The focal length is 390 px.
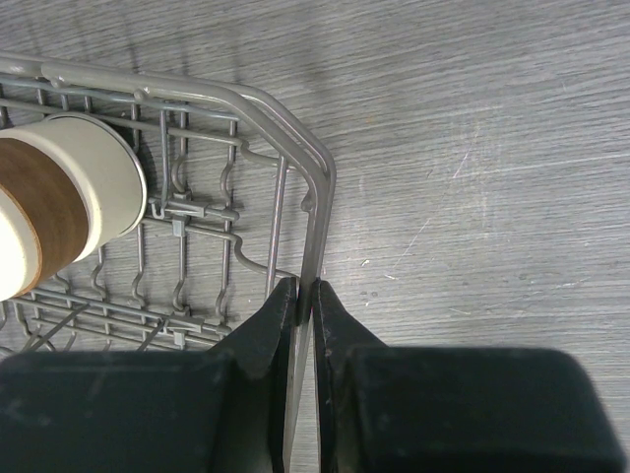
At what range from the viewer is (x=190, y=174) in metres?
0.229

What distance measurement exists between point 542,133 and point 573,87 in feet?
0.076

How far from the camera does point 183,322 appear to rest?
266mm

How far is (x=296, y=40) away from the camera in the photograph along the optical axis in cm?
19.1

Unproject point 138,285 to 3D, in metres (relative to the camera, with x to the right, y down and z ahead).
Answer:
(-0.118, 0.031, 0.266)

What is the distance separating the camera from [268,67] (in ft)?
0.651

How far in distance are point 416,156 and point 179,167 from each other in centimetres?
13.5

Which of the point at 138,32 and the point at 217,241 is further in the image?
the point at 217,241

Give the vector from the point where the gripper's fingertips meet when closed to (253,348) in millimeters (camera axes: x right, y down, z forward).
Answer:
(-10, 5, -68)

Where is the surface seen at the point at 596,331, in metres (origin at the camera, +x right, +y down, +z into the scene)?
(0.170, 0.054, 0.227)

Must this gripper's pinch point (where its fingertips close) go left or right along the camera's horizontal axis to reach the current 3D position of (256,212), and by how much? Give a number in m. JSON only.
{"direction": "left", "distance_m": 0.030}

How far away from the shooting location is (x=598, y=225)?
20.3 centimetres

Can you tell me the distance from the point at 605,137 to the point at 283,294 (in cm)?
17.9

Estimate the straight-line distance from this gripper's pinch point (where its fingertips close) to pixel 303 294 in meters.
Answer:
0.011

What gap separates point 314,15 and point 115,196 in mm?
134

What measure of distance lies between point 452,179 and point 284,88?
10.1 centimetres

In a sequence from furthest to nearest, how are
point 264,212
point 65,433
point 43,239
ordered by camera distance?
point 264,212, point 43,239, point 65,433

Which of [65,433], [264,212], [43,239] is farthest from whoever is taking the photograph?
[264,212]

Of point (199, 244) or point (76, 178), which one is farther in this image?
point (199, 244)

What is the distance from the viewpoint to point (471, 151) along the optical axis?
0.199 meters

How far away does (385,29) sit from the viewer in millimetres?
183

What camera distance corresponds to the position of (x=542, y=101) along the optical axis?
0.607 ft

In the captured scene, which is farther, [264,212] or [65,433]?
[264,212]

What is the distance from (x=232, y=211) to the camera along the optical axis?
0.755ft

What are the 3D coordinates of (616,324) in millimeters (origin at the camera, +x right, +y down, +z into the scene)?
(180, 49, 224)

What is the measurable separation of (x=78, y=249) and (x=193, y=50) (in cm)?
11.6

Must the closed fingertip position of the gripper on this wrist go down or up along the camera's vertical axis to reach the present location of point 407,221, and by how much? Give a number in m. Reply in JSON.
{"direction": "up", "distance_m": 0.029}
